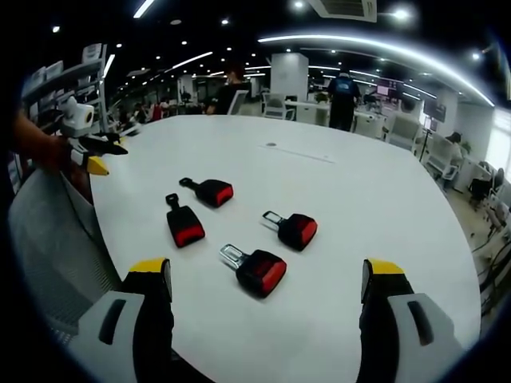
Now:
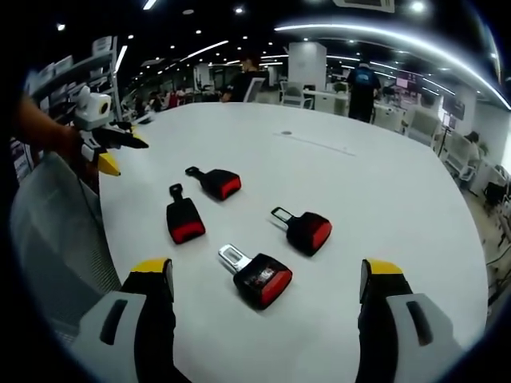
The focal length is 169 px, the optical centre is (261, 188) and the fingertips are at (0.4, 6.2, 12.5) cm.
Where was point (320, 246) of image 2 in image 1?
[308, 242]
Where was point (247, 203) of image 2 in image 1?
[240, 209]
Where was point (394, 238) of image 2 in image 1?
[378, 233]
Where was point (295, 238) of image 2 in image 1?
[285, 236]
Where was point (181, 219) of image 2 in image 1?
[181, 224]
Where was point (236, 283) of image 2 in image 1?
[238, 276]
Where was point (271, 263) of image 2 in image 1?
[268, 256]
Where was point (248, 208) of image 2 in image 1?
[241, 214]
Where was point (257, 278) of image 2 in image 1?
[257, 269]
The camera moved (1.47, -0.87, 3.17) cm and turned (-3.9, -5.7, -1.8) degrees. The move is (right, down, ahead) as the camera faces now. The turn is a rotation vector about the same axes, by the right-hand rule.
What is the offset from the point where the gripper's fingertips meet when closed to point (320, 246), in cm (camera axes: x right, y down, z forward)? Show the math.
Same point in image 1: (308, 242)
Lens distortion: too large to triangulate
Estimated depth ~ 20.3 cm
Right of the camera ~ 7.8 cm
Down from the camera ~ 7.7 cm
Offset = (right, down, depth) - fingertips = (7.8, 7.7, 20.3) - (0.4, 6.2, 12.5) = (7.4, 1.5, 7.8) cm
If I closed now, would that point be between the fingertips? no
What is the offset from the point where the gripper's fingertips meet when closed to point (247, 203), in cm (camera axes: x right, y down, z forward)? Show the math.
Same point in image 1: (240, 209)
Lens distortion: too large to triangulate
Estimated depth ~ 28.6 cm
Right of the camera ~ -2.2 cm
Down from the camera ~ 2.6 cm
Offset = (right, down, depth) - fingertips = (-2.2, 2.6, 28.6) - (0.4, 6.2, 12.5) = (-2.6, -3.6, 16.1) cm
If I closed now, would that point be between the fingertips? no
